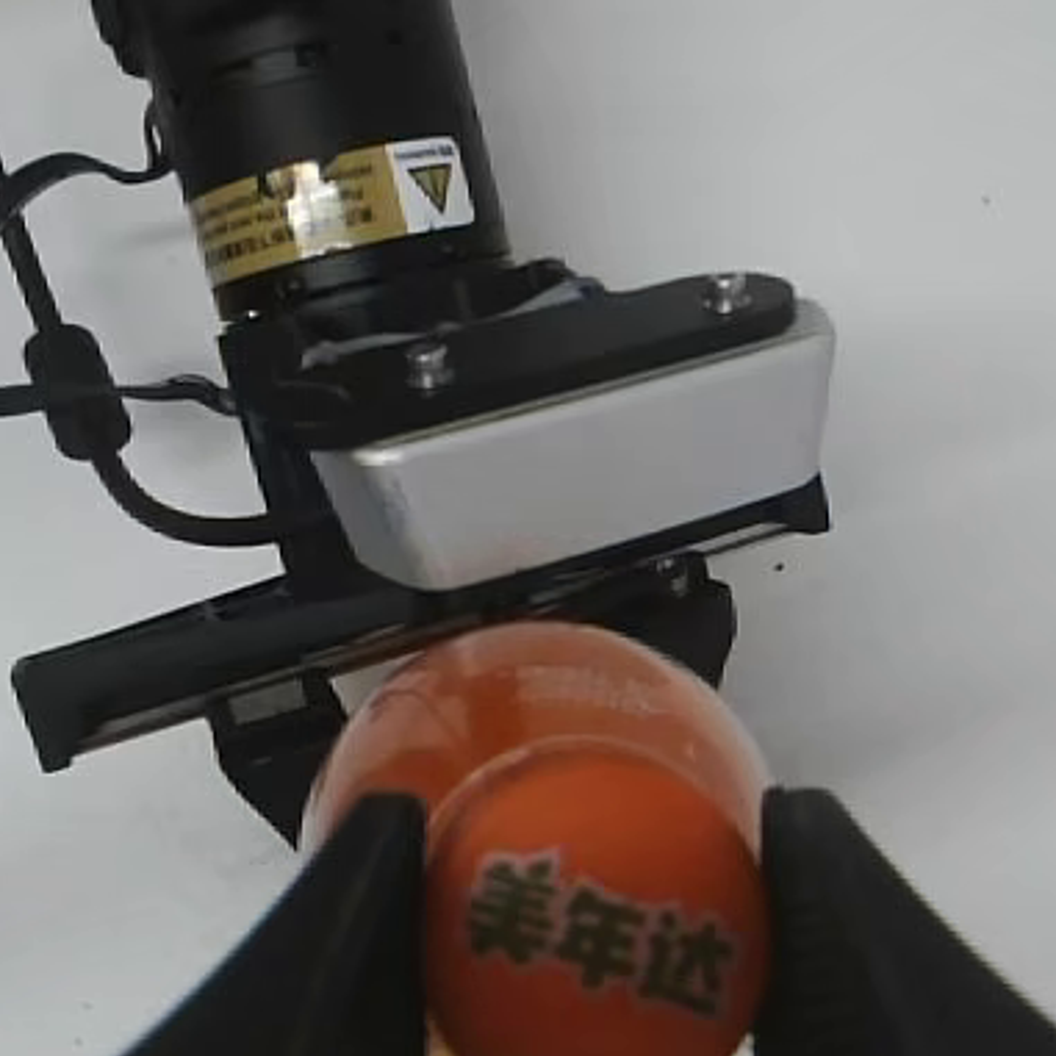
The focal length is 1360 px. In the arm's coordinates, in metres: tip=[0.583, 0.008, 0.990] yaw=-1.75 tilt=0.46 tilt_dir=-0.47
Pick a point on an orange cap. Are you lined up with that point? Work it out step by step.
Orange cap: at (591, 946)
Where the gripper would land: (600, 907)
Error right in the image: about -0.003 m
Error up in the image: about -0.001 m
Image right, in the arm's axes = (cos(yaw), sin(yaw)) = (cos(-1.75), sin(-1.75)) = (-0.178, -0.984)
Image up, in the arm's axes = (-sin(yaw), cos(yaw)) = (0.984, -0.178)
Move = error right * image right + error up * image up = -0.003 * (-0.178, -0.984) + (-0.001) * (0.984, -0.178) = (0.000, 0.003) m
Goal = tip + move = (0.583, 0.008) + (0.000, 0.003) = (0.583, 0.011) m
Length of the move = sqrt(0.000^2 + 0.003^2) = 0.003 m
Lined up (within 0.02 m)? 0.003 < 0.02, so yes
